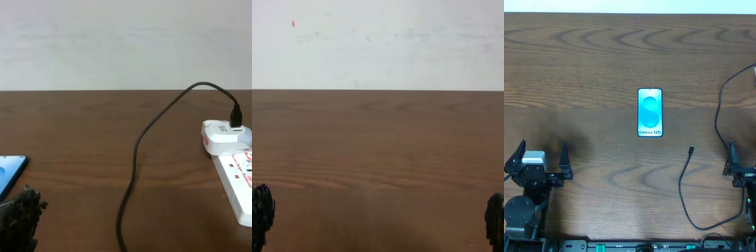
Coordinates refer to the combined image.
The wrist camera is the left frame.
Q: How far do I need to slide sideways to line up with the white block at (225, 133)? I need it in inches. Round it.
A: 5 inches right
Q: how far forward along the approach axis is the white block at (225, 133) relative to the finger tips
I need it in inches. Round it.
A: ~9 inches
